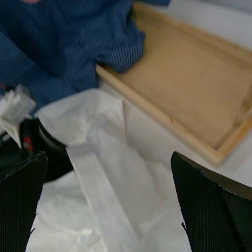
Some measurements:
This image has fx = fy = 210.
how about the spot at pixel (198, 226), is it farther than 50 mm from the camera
Yep
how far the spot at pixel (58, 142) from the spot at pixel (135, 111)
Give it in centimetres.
24.7 cm
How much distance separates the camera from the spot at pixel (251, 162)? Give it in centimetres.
41.1 cm
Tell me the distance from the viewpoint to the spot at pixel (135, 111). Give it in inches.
20.9 in
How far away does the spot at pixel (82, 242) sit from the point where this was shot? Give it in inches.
17.3 in
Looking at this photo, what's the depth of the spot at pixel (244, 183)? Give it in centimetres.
40.1 cm
